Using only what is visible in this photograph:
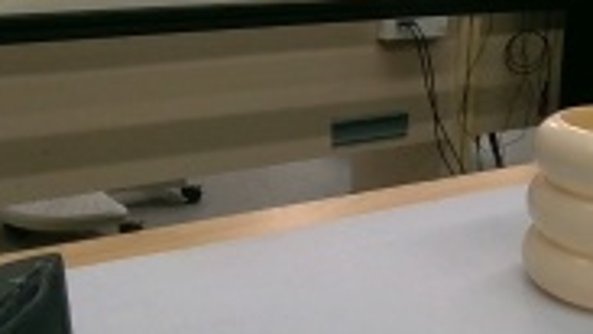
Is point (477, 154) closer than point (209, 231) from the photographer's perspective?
No

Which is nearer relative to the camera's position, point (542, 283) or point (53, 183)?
point (542, 283)

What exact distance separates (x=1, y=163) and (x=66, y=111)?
16.4cm

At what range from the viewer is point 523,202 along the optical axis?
1.825 ft

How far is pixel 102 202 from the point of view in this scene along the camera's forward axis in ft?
6.799

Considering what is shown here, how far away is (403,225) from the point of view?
513 mm

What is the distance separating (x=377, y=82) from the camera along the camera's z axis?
1703mm

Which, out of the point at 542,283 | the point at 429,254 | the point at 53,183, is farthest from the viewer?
the point at 53,183

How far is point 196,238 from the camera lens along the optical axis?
54.0cm

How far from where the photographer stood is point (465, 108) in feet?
5.959

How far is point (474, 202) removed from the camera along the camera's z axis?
0.560m

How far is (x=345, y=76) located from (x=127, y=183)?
1.806 ft

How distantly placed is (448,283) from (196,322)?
15.4 cm

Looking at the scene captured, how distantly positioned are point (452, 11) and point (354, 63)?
34.0 centimetres

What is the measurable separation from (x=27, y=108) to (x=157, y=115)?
0.837 ft

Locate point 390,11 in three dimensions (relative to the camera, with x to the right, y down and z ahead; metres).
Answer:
(0.174, -0.282, 1.315)

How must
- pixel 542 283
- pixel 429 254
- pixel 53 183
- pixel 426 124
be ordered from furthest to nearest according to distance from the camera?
pixel 426 124
pixel 53 183
pixel 429 254
pixel 542 283

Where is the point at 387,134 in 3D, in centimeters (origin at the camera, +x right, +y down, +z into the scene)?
(22.7, -7.8, 175.9)

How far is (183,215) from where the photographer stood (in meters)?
2.180

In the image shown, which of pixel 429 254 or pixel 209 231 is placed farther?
pixel 209 231

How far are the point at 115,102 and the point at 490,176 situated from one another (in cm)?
99.5

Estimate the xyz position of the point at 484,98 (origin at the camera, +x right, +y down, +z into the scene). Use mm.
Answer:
(489, -174, 1832)

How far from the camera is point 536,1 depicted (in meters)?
1.426
